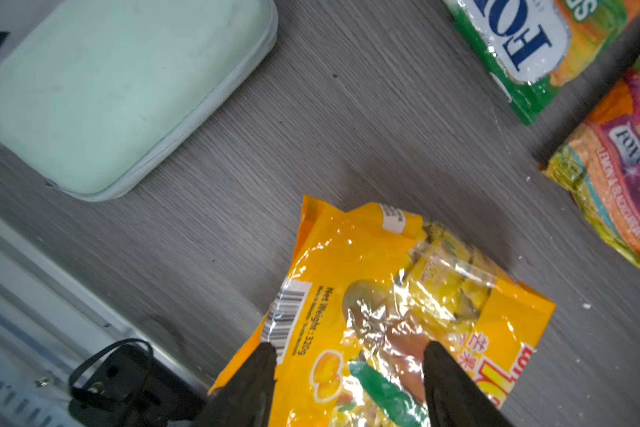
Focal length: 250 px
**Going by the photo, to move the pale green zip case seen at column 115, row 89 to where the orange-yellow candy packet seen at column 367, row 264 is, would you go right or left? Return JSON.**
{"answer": "right"}

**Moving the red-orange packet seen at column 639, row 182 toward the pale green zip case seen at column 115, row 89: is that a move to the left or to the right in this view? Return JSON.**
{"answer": "left"}

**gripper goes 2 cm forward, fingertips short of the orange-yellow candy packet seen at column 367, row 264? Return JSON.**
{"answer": true}

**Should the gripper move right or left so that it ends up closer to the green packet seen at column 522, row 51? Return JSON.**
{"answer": "right"}

